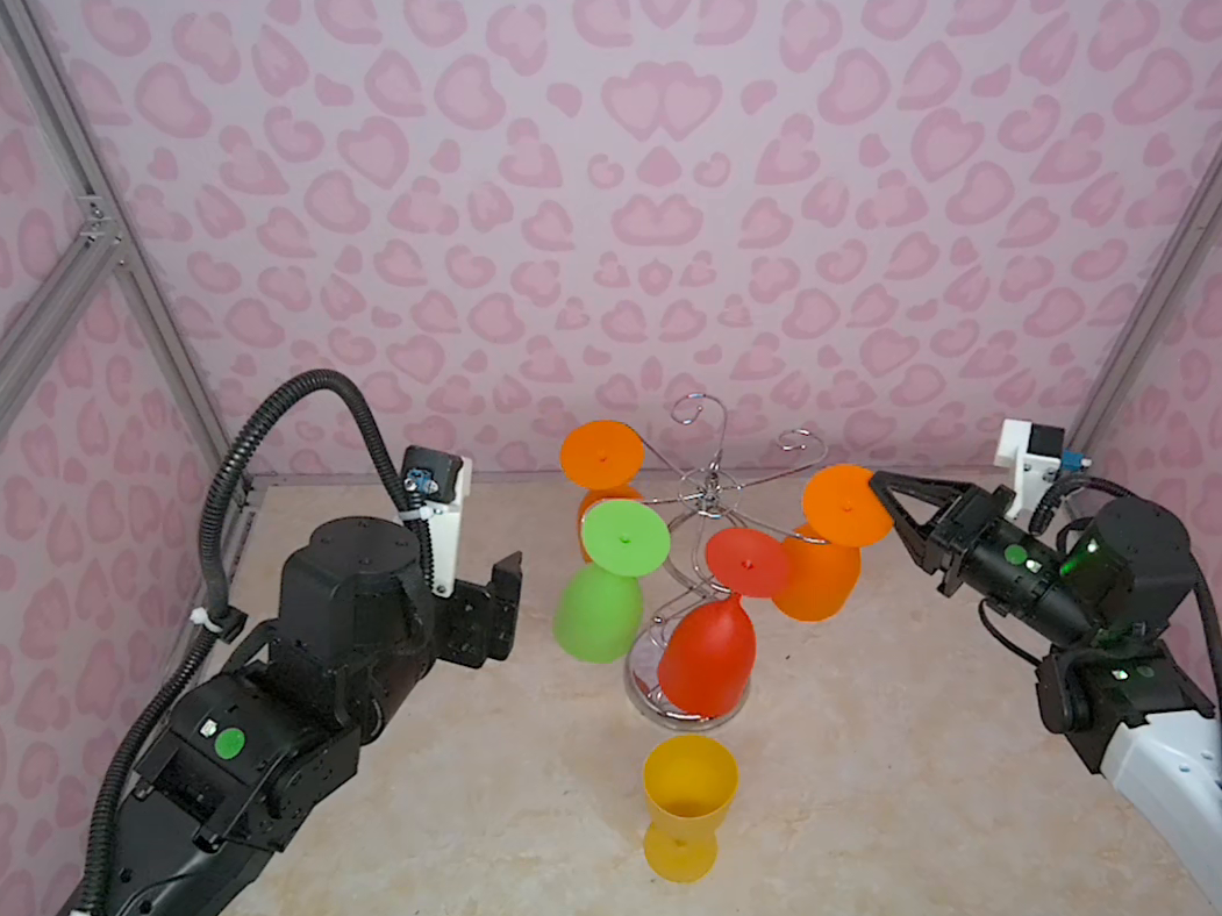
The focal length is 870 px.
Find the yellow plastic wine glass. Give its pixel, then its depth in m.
(690, 791), 0.850 m
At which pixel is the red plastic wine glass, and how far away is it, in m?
(705, 663), 0.771 m
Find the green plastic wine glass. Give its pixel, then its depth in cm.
(597, 605), 79.4 cm
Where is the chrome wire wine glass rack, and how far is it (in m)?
(708, 503), 0.774 m
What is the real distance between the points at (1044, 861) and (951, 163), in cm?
73.7
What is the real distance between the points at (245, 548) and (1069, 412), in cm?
113.6
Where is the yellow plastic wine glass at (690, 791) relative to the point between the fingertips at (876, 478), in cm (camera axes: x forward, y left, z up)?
13.2, 14.1, -29.5
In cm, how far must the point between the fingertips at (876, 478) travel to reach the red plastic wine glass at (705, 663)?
21.6
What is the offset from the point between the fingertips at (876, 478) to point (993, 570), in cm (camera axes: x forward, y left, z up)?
-7.1, -6.6, -7.4
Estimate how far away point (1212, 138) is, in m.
0.904
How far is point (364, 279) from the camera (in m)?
1.029
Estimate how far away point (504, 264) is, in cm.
102.1
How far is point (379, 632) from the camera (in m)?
0.461
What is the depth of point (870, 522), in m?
0.702
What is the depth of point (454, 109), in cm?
89.3
